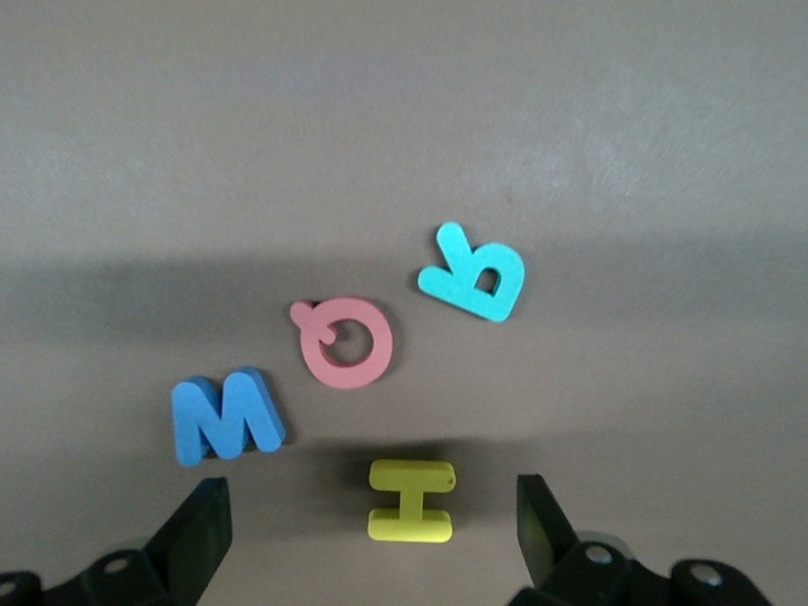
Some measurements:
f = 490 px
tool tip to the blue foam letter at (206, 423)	6.4 cm
